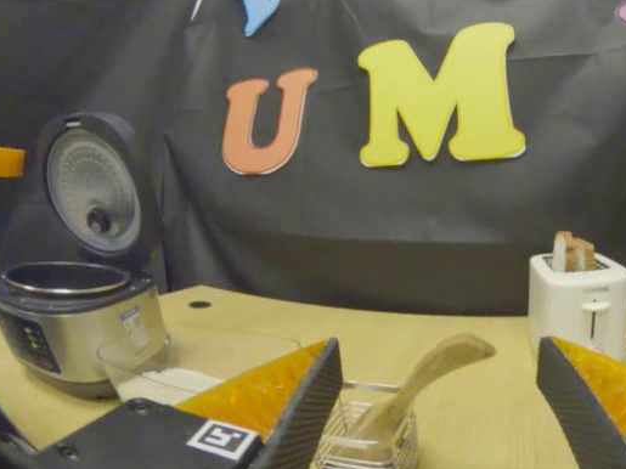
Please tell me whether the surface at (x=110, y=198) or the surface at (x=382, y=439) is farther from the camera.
The surface at (x=110, y=198).
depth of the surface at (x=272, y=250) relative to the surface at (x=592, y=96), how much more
Approximately 51.2 cm.
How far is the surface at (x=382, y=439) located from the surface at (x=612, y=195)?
Approximately 56.1 cm.
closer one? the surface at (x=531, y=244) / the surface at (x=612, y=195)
The surface at (x=612, y=195).
